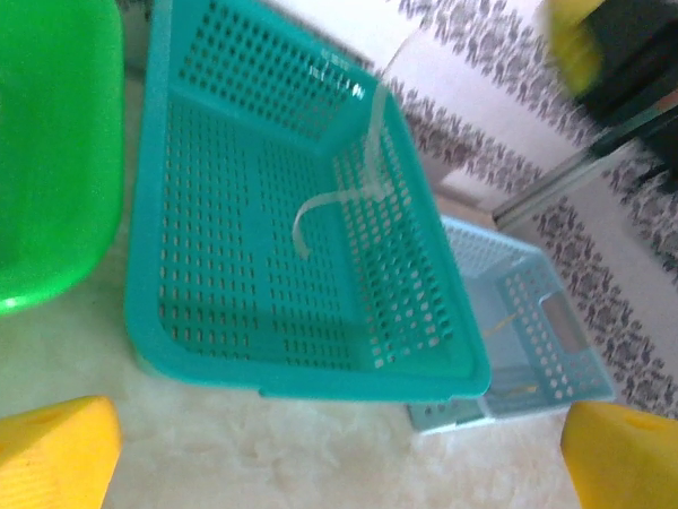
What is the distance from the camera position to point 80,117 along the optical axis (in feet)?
0.794

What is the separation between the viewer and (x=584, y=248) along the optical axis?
0.738 meters

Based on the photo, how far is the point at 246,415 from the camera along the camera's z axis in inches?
12.03

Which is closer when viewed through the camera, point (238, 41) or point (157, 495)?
point (157, 495)

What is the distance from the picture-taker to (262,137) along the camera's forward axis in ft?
1.555

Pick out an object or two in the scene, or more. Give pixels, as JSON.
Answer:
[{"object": "hanging cable", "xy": [371, 190]}]

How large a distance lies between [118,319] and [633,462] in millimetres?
283

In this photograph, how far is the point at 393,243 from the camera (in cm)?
41.6

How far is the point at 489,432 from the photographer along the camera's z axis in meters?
0.469

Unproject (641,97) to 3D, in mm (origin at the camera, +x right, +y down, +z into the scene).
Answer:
(158, -82, 231)

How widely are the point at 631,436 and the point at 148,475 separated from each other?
0.832 feet

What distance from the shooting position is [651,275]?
2.167ft

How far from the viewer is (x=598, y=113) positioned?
0.863 ft

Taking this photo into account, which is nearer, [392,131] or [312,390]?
[312,390]

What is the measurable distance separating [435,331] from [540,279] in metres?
0.314

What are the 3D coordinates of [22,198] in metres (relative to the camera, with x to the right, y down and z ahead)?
(-0.195, -0.034, 0.270)

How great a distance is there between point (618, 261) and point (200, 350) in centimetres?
66.7

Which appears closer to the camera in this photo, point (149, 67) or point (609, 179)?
point (149, 67)
